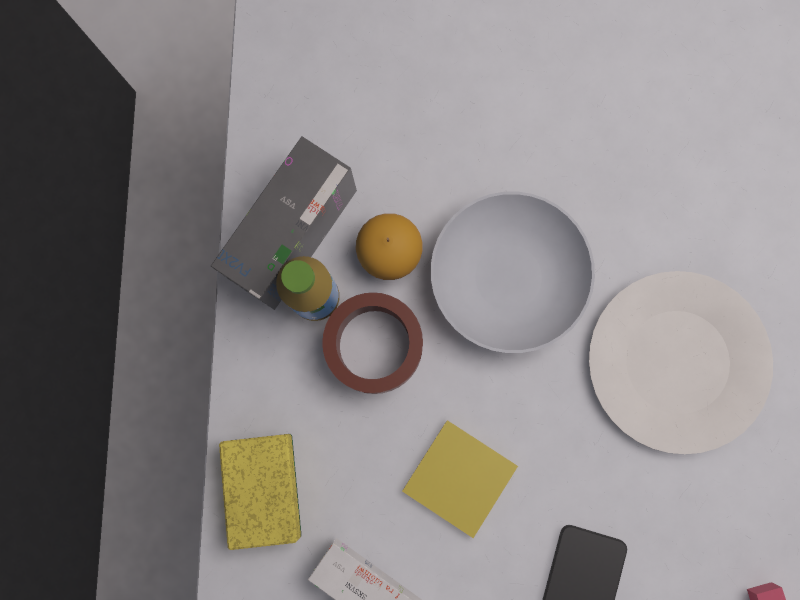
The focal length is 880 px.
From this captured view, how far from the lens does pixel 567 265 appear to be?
3.111 ft

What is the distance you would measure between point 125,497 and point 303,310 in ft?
3.096

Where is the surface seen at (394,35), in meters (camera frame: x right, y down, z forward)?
(-0.006, -0.301, 1.003)

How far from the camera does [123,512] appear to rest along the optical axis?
163.0 cm

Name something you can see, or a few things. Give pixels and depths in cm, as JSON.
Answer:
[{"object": "plate", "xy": [681, 362], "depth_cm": 94.6}, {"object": "bowl", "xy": [512, 272], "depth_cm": 96.1}]

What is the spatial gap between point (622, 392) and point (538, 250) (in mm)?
177

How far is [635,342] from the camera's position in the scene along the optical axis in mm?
949

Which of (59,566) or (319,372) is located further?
(59,566)

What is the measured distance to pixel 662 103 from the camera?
3.238 ft

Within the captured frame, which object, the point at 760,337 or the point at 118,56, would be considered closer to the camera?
the point at 760,337

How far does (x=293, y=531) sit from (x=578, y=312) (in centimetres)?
37.0

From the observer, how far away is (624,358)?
3.104ft

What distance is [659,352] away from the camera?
0.947 metres

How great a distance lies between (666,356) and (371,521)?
1.186 ft

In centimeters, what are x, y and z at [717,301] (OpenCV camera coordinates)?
(34.1, 0.2, 94.6)

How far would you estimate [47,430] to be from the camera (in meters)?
1.373

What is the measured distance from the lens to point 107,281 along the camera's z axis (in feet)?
5.289

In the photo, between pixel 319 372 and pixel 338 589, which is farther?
pixel 319 372
